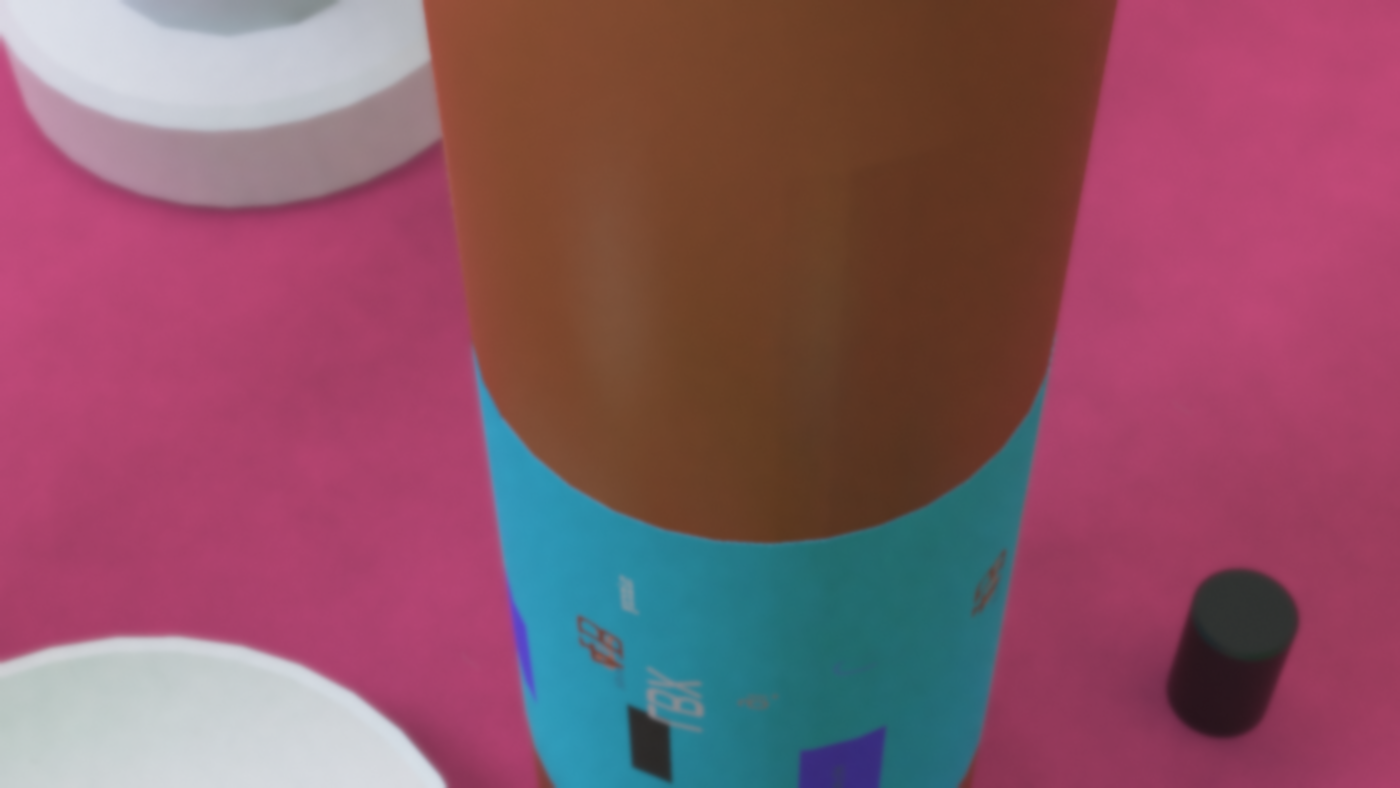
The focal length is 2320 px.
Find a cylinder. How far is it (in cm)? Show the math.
Position in the image: (1231, 652)
Endpoints: (1180, 636), (1282, 670)
Size in the image = √((1282 - 1180)² + (670 - 636)²) = 108 px
Real size ≈ 2.0 cm
Depth = focal length · real size / size in the image = 2320 · 2.0 / 108 = 43.0 cm
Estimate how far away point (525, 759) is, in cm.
47.6
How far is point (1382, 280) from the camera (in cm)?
54.7
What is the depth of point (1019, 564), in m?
0.502
